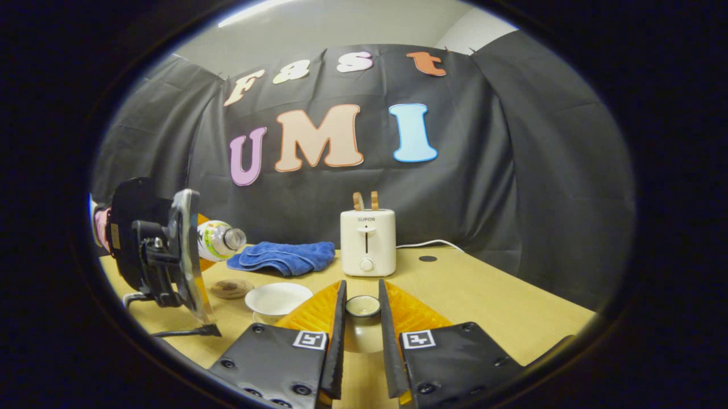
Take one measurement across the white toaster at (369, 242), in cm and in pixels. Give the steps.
Real size ~ 13.3 cm
Opposite edges: (340, 243), (395, 242)
Size in the image = sqrt((395 - 340)**2 + (243 - 242)**2) = 55 px
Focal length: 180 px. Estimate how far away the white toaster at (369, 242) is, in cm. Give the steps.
Depth = focal length * real size / size in the image = 180 * 13.3 / 55 = 43.5 cm
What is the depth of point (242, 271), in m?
0.401
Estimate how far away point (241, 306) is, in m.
0.230
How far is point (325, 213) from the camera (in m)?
0.792
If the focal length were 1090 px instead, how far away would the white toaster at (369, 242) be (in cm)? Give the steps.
Depth = focal length * real size / size in the image = 1090 * 13.3 / 55 = 263.6 cm
